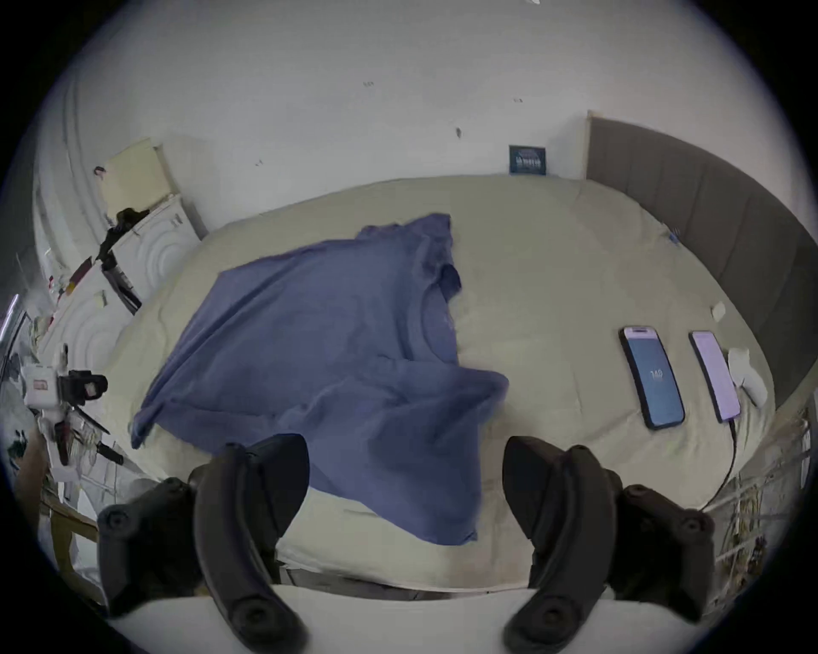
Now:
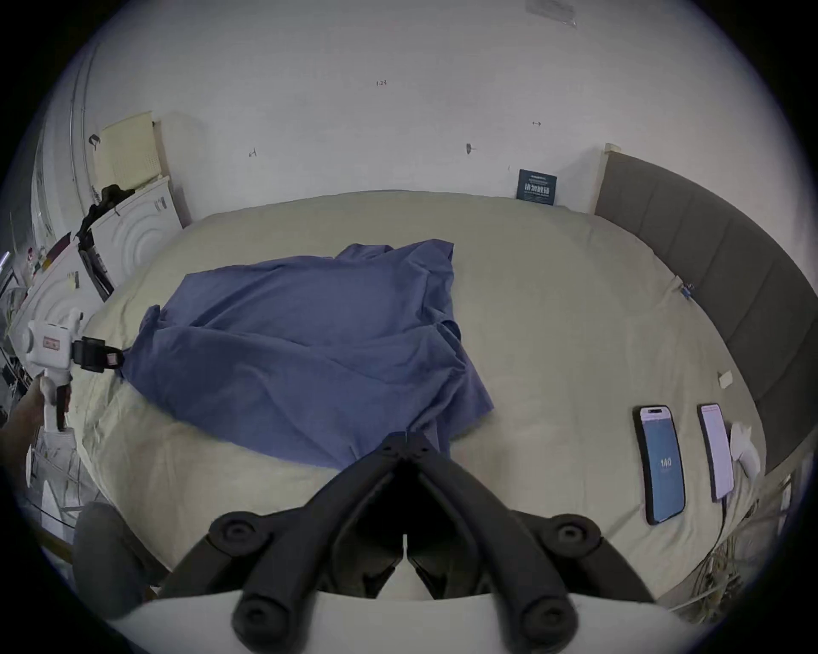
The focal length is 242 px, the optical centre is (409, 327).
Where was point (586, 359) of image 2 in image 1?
[570, 291]
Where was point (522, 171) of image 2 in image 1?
[511, 147]
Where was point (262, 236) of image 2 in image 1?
[282, 233]
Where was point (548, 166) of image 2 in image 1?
[535, 139]
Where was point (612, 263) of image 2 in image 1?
[597, 218]
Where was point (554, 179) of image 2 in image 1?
[543, 150]
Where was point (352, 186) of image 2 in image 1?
[355, 181]
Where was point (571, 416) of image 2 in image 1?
[559, 333]
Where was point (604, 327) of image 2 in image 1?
[588, 268]
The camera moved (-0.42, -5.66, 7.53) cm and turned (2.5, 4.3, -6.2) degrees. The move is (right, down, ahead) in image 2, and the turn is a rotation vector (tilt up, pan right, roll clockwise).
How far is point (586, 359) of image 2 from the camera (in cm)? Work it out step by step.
Same point in image 1: (570, 291)
Lens distortion: too large to triangulate
Depth ~ 26.2 cm
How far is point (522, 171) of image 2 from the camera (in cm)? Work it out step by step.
Same point in image 1: (511, 147)
Lens distortion: too large to triangulate
Depth ~ 80.1 cm
